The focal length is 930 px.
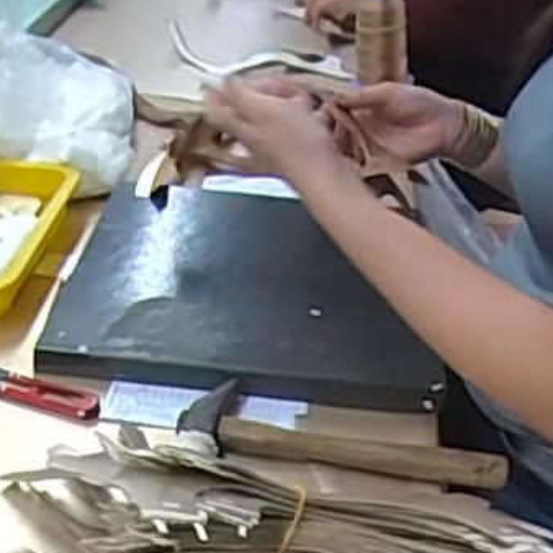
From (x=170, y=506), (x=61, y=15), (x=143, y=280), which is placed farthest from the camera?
(x=61, y=15)

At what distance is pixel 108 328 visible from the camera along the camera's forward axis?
68.4 cm

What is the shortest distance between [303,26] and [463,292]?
39.63 inches

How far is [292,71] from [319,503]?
89.5cm

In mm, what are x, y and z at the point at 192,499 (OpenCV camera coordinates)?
(-38, 100, 408)

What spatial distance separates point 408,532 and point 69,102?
0.653 metres

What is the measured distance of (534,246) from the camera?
0.699 metres

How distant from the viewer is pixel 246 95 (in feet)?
1.990

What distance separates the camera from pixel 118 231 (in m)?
0.832

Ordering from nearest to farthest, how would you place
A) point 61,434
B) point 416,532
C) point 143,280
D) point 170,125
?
point 416,532
point 61,434
point 143,280
point 170,125

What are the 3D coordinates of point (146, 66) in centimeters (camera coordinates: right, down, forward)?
(-19.3, -31.0, 140.8)

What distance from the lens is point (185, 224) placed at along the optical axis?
2.760 ft

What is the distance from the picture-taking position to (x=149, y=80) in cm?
143.3

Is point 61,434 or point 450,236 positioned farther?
point 450,236

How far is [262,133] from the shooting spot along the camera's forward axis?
603mm

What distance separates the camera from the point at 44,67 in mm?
955

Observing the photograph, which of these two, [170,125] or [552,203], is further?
[170,125]

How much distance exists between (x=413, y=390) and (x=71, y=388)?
242mm

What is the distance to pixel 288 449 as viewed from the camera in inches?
23.86

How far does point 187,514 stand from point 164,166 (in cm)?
56.6

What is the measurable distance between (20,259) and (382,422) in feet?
1.011

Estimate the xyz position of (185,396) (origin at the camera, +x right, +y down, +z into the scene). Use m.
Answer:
(-0.066, 0.087, 0.664)

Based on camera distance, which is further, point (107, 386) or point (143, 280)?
point (143, 280)
